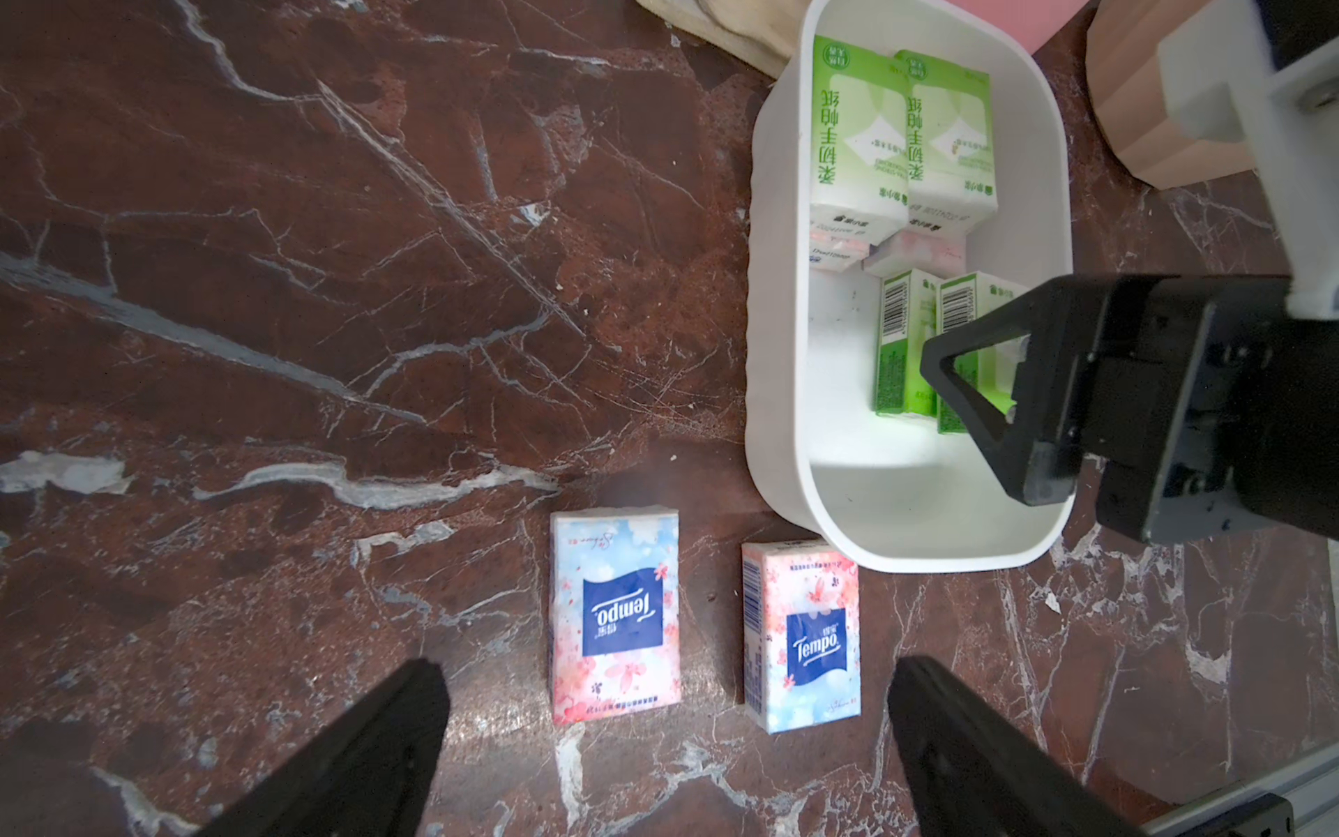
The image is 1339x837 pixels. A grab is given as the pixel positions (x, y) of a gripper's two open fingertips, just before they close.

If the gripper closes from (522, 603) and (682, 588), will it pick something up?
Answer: Yes

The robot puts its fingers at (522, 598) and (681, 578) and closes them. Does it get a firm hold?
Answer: Yes

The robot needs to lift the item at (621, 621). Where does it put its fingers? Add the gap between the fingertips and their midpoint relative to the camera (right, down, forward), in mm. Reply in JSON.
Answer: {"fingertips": [[520, 609], [683, 589]], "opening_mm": 73, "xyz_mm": [-26, 74, 205]}

